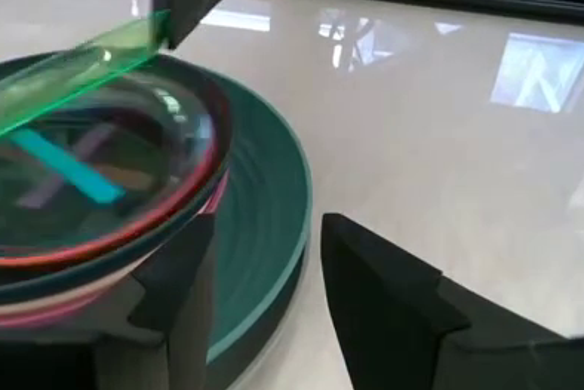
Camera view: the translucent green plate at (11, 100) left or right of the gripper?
left
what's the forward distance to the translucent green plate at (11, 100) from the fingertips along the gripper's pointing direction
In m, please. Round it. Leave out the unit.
0.08
